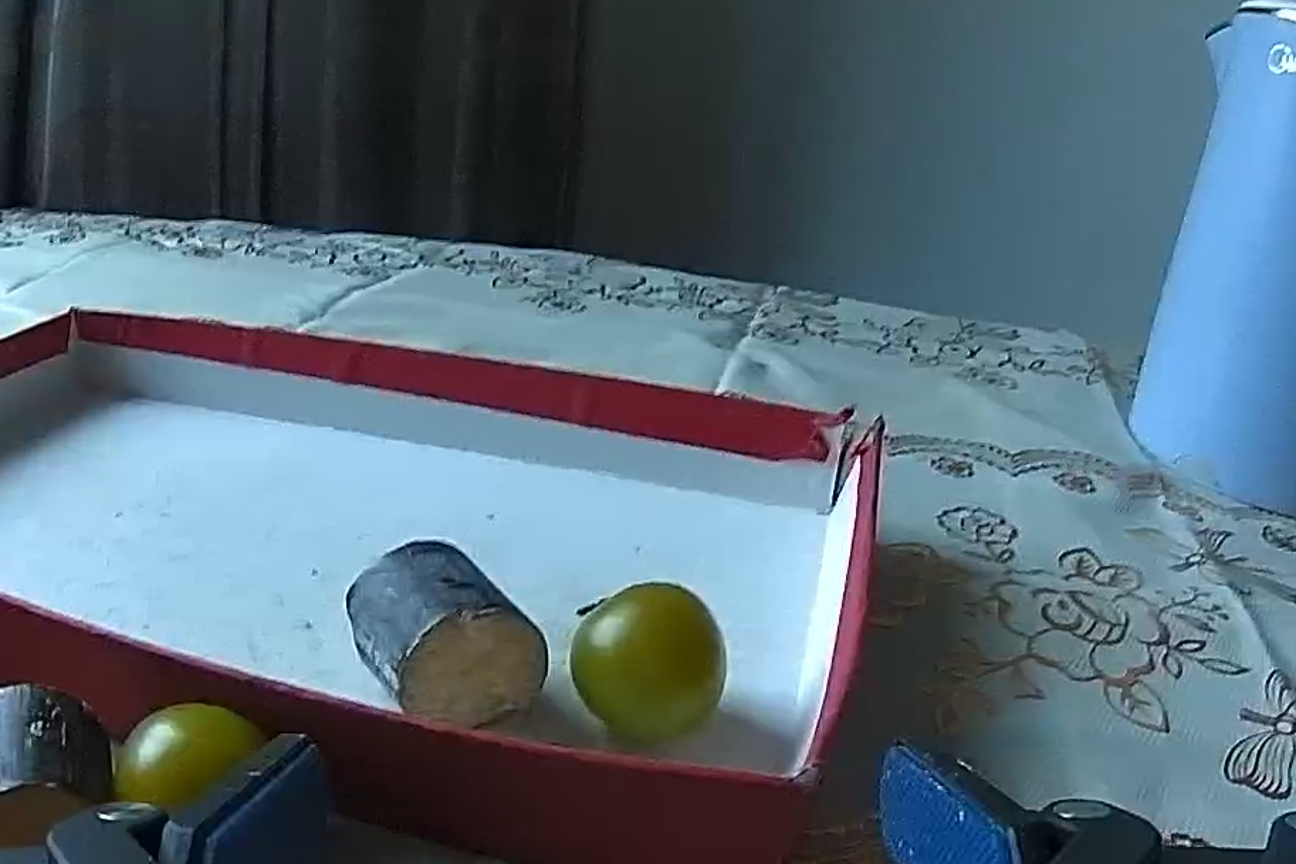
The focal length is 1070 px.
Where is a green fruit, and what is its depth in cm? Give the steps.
Pixel: (650, 651)
Edges: (613, 594), (686, 731)
Size in pixels = sqrt((686 - 613)^2 + (731 - 594)^2) = 155 px
Real size ≈ 3.4 cm
Depth = focal length * real size / size in pixels = 1070 * 3.4 / 155 = 23.5 cm
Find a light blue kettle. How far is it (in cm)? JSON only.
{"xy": [1289, 389], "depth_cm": 40.0}
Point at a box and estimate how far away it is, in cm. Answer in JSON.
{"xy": [154, 510], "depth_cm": 31.6}
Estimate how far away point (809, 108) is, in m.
1.194
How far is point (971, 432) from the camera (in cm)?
45.6
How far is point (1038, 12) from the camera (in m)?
1.017
